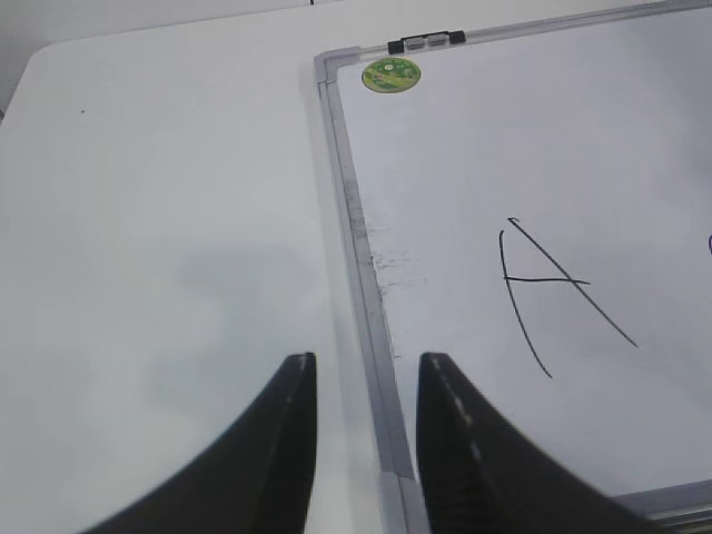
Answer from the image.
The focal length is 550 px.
The distance between the camera and point (x=178, y=194) comes out to 0.458 m.
The camera is separated from point (x=401, y=464) by 0.304 m.
A string stretched from point (x=401, y=464) to point (x=323, y=324) would measure 0.104 m.
Ranking point (x=166, y=101) and point (x=323, y=324) by depth, the farther comes out as point (x=166, y=101).
In the real scene, point (x=166, y=101) and point (x=178, y=194) are separated by 0.134 m, point to point.
